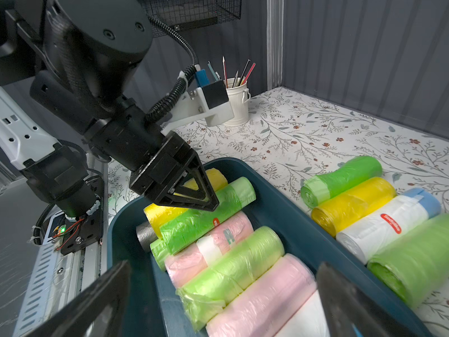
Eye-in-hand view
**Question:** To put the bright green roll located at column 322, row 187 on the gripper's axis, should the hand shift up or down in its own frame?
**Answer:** Down.

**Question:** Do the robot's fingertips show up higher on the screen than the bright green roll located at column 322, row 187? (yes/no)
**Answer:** No.

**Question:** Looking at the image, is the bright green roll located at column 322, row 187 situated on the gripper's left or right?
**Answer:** Right.

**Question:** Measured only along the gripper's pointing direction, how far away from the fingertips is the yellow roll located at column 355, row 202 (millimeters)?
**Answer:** 171 mm.

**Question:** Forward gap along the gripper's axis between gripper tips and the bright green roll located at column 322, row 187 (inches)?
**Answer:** 8.1 in.

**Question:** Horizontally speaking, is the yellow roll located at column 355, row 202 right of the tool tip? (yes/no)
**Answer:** Yes.

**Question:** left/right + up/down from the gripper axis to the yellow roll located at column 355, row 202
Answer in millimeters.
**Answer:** 196 mm right; 87 mm down.

